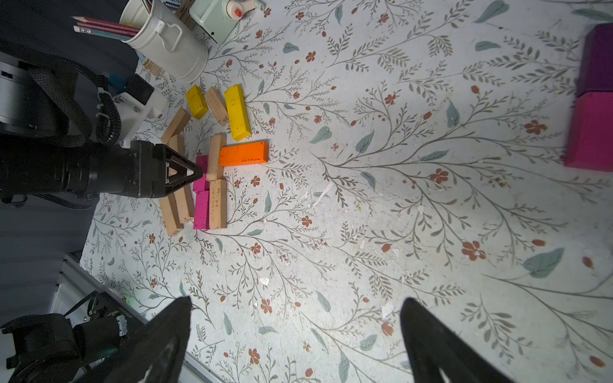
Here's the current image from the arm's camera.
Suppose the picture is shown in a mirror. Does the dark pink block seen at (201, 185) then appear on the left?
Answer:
no
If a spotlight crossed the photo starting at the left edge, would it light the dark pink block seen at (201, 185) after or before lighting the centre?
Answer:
before
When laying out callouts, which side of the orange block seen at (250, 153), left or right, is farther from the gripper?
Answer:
left
